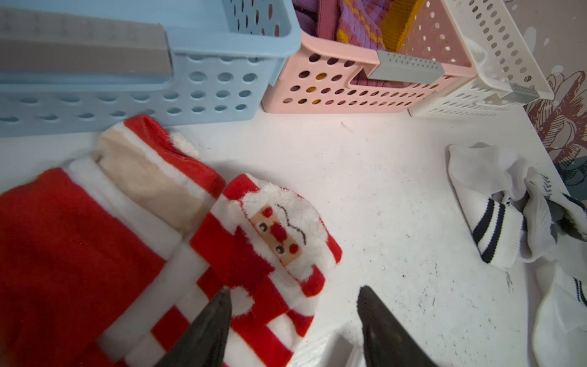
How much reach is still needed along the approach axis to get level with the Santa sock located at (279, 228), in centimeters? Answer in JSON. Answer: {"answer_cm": 3.5}
